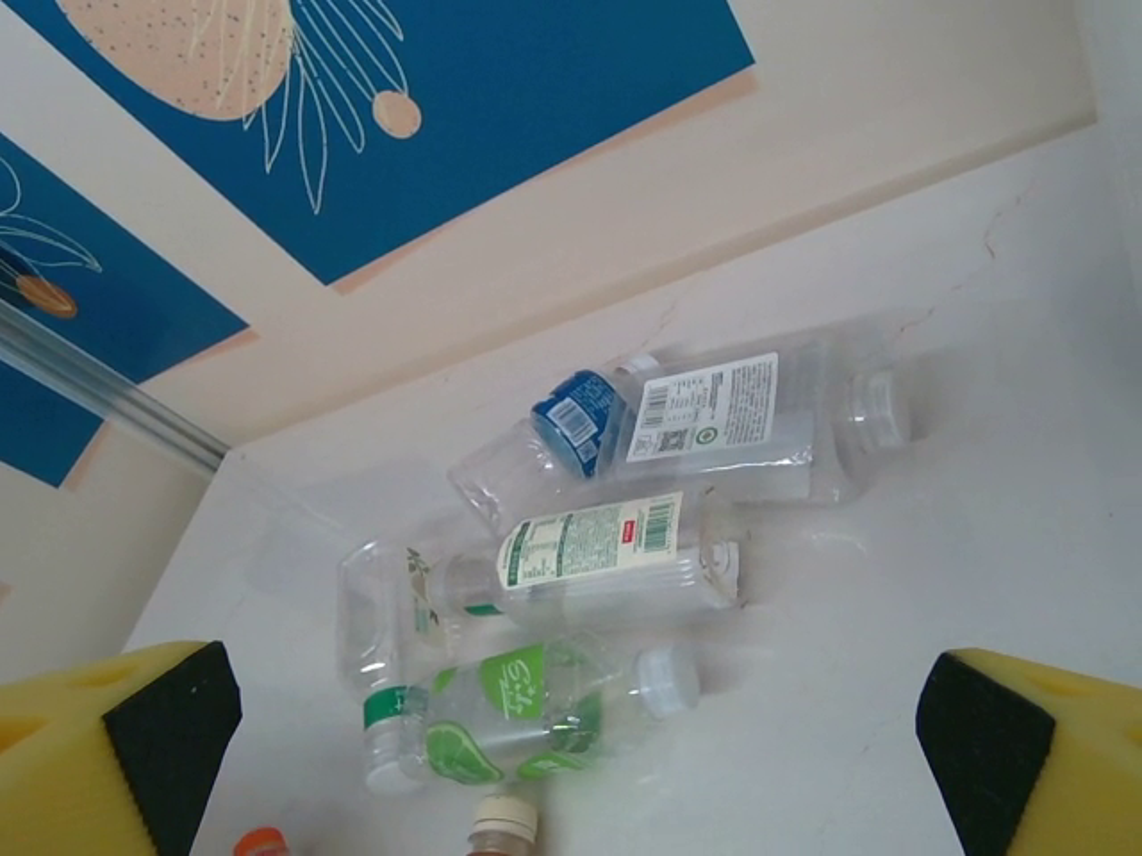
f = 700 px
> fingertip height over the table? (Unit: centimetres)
24.7 cm
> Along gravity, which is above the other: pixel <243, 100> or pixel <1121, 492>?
pixel <243, 100>
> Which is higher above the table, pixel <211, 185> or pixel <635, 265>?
pixel <211, 185>
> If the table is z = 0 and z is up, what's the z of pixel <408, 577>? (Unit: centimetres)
4.7 cm
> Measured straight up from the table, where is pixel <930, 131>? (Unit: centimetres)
3.4 cm
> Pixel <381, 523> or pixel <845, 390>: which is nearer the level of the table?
pixel <381, 523>
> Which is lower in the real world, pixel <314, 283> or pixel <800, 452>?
pixel <800, 452>
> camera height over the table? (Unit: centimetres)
32.4 cm
